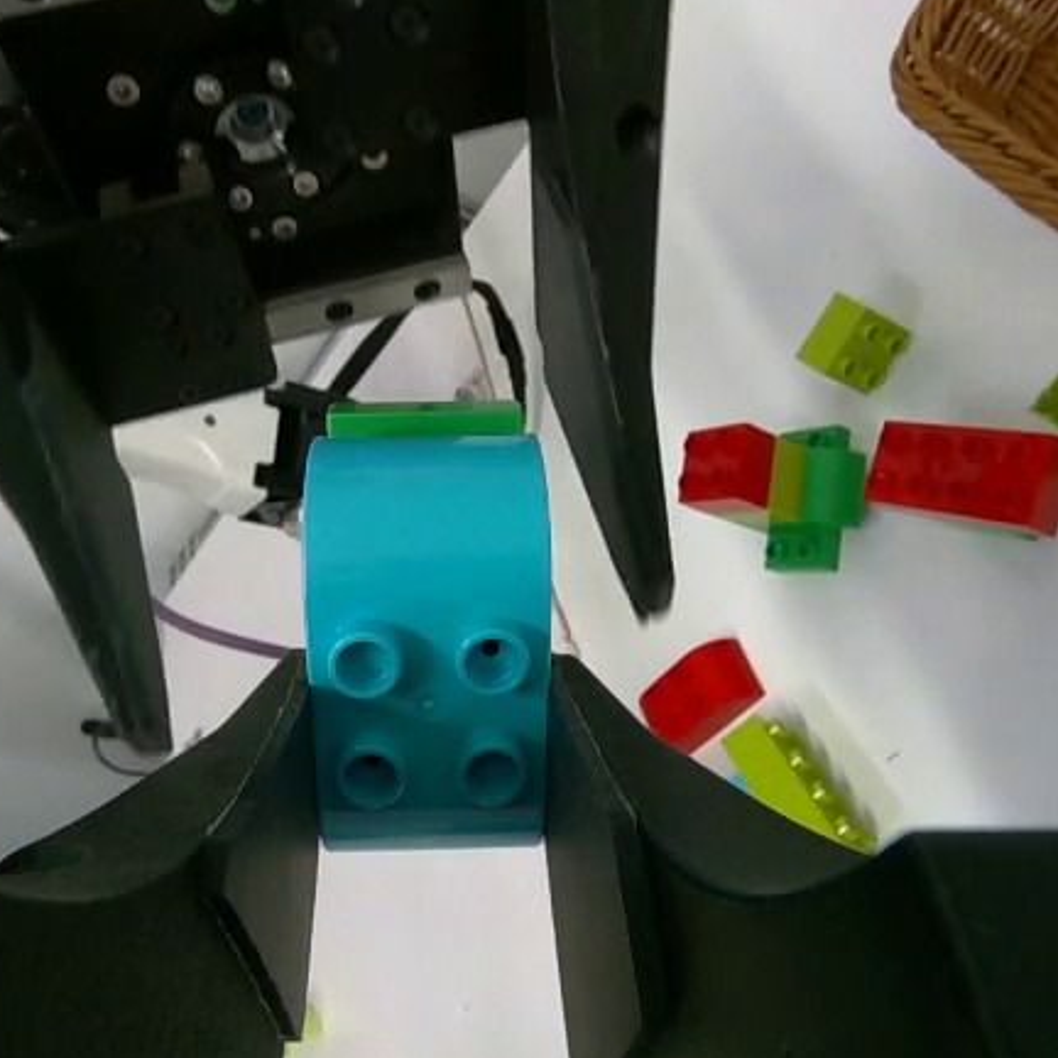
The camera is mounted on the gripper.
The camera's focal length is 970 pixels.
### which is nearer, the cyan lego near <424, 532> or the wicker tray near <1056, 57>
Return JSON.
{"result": "cyan lego"}

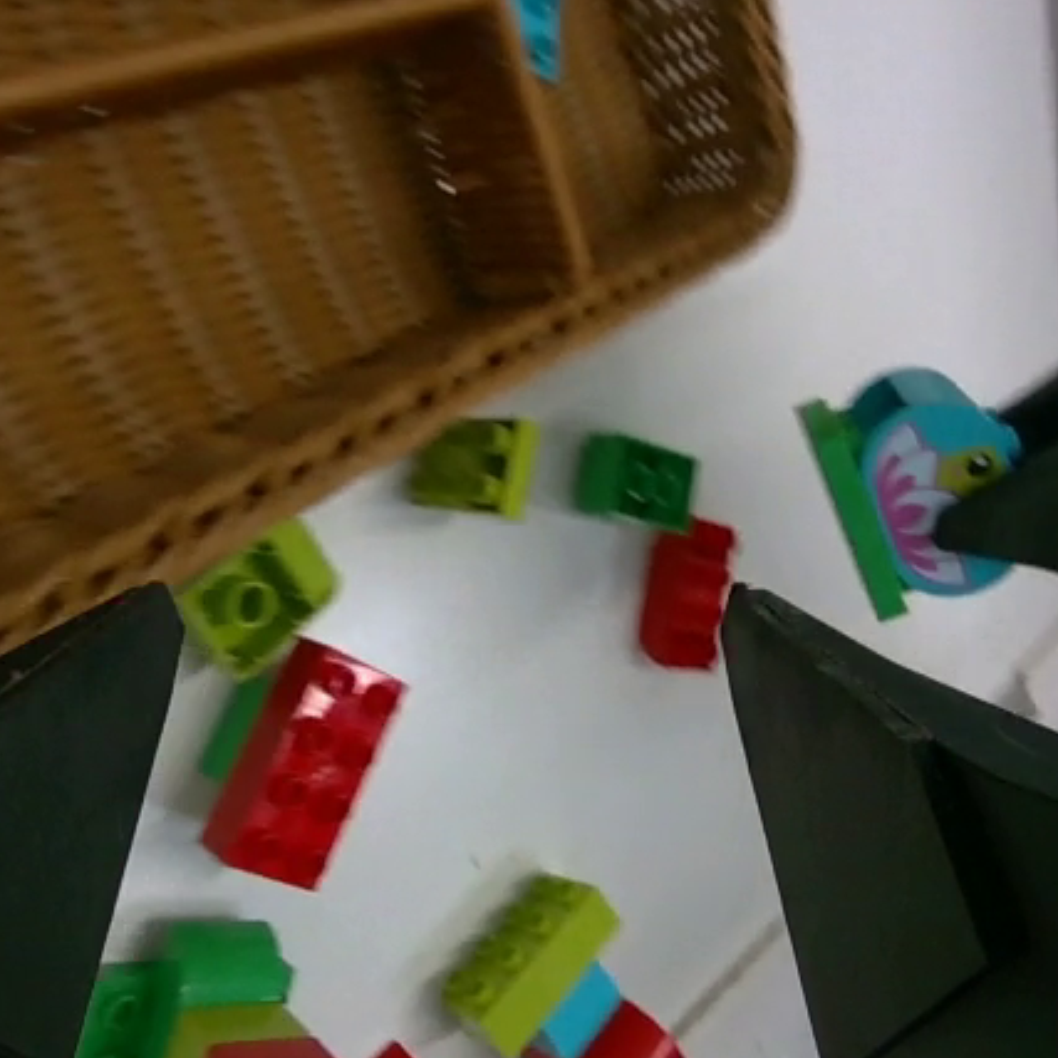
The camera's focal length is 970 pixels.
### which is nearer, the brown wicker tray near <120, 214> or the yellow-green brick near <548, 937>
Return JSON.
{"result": "brown wicker tray"}

